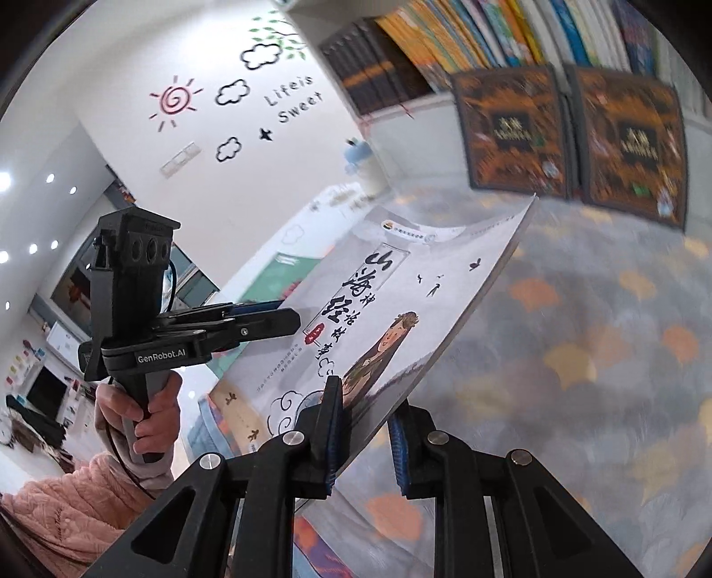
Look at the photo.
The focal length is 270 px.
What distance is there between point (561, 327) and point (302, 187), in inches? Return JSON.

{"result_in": 70.5}

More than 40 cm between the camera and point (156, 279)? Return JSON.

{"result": false}

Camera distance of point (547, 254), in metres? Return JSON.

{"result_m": 0.282}

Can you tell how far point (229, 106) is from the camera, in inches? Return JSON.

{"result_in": 46.0}

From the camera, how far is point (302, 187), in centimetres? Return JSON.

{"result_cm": 167.5}

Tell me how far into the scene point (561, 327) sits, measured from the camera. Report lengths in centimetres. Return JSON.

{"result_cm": 21.9}

